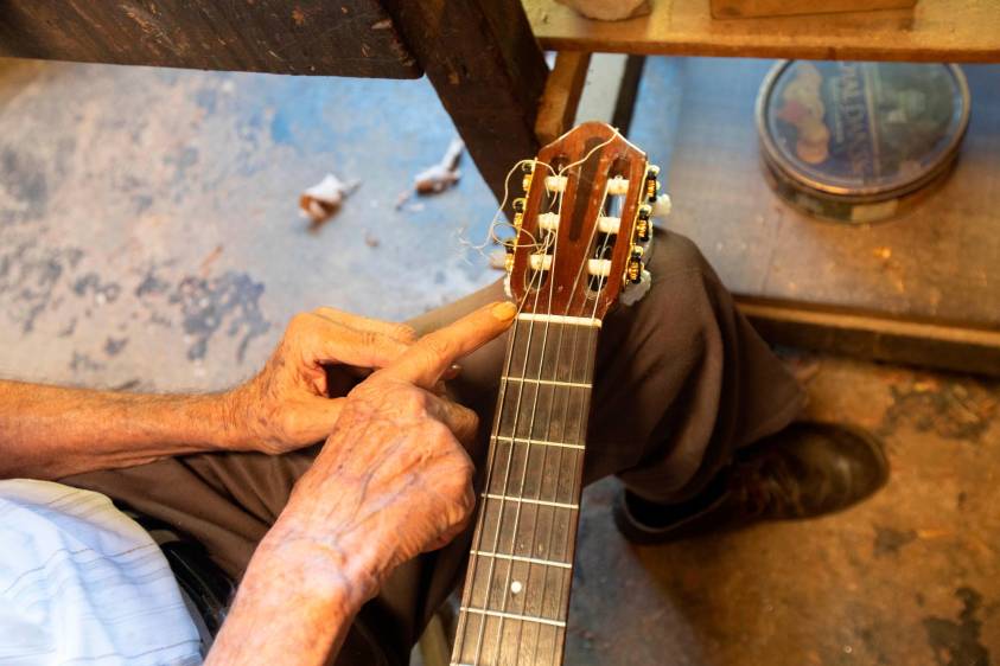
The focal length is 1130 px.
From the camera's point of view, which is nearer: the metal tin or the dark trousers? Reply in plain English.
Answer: The dark trousers, by the look of it.
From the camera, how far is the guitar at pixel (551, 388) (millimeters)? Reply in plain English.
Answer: Roughly 705 mm from the viewpoint.
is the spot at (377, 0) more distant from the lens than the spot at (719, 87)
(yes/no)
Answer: No
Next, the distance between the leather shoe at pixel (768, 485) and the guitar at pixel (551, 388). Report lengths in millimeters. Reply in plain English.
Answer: My estimate is 384 mm.
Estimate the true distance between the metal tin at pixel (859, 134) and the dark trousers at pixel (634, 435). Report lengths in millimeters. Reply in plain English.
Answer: Roughly 393 mm in a straight line.
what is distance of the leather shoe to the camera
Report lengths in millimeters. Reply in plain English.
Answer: Estimated at 1010 mm.
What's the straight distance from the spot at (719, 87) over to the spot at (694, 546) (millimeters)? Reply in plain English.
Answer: Roughly 453 mm.
